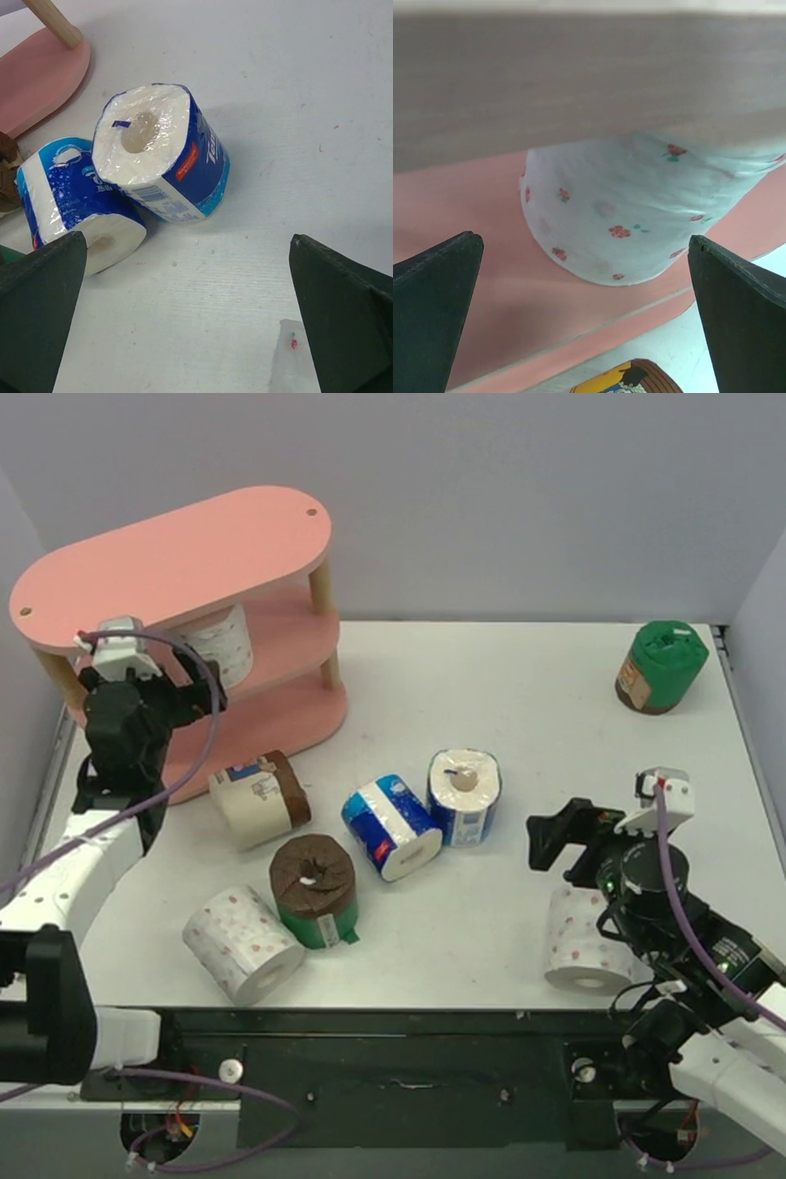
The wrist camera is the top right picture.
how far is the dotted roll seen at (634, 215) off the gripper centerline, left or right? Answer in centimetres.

right 2.0 centimetres

